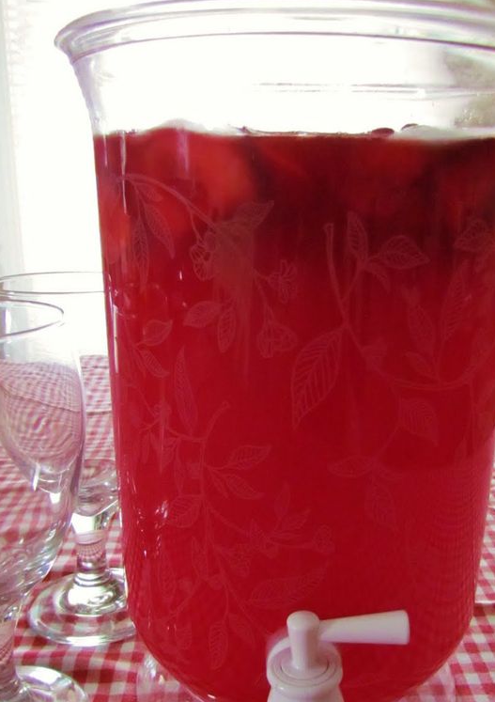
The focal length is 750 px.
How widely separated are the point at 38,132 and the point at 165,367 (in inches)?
82.6

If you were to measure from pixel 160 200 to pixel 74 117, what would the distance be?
6.84 feet

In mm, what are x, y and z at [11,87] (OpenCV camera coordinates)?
(-691, -770, 2283)

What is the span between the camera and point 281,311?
370 millimetres

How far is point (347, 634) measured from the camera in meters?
0.38

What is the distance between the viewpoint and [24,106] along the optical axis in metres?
2.30

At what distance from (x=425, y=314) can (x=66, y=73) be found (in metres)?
2.17

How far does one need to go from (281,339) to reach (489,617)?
0.39 m

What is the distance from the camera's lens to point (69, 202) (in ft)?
7.78

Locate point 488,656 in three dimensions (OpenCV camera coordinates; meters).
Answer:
(0.19, 0.24, 0.57)

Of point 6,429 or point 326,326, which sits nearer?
point 326,326

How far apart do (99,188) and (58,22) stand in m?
2.06

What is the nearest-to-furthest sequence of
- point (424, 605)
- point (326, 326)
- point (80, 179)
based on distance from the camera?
point (326, 326), point (424, 605), point (80, 179)

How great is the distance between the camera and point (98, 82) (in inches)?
16.7

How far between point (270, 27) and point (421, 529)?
0.27 meters

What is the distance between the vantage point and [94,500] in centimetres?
64

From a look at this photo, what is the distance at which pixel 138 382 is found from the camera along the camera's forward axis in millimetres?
435

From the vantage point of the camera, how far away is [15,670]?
526 millimetres

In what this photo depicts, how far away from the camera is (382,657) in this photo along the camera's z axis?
1.42 ft

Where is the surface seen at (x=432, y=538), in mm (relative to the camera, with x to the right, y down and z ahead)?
(108, 110, 426)

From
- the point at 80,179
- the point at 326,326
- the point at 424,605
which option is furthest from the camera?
the point at 80,179

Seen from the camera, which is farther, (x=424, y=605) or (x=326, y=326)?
(x=424, y=605)
